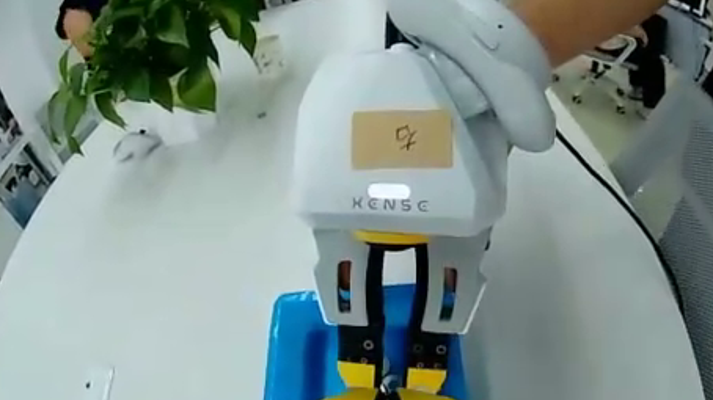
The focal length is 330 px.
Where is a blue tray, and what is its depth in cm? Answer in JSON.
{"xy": [303, 378], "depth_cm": 22.7}
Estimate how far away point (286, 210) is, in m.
0.35
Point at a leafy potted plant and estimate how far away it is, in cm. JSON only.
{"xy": [153, 57], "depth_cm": 31.3}
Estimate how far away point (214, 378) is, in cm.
23.8
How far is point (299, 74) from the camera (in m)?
0.59
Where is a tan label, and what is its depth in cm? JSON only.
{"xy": [387, 137], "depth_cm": 8.3}
